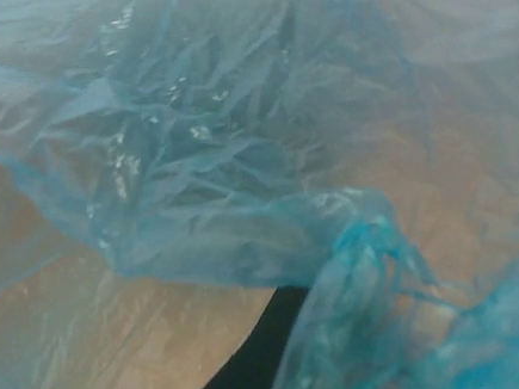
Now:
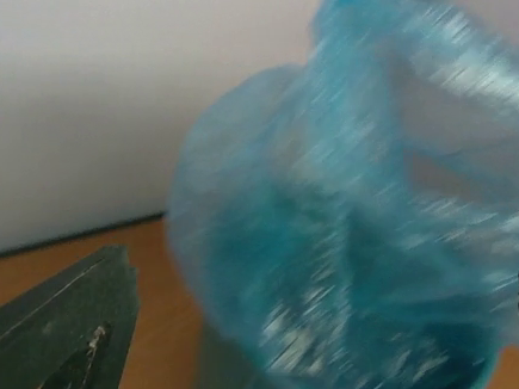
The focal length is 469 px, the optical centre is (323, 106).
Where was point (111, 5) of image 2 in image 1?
out of view
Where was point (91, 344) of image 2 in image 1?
on the gripper
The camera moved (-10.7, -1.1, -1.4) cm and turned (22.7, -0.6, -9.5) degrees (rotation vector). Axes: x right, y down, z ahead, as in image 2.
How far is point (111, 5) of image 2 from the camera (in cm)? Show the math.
In image 1: out of view, so can't triangulate
Estimated depth ≈ 53.7 cm
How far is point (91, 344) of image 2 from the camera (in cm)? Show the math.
In image 1: it moves with the camera, so can't triangulate
Estimated depth ≈ 8.0 cm
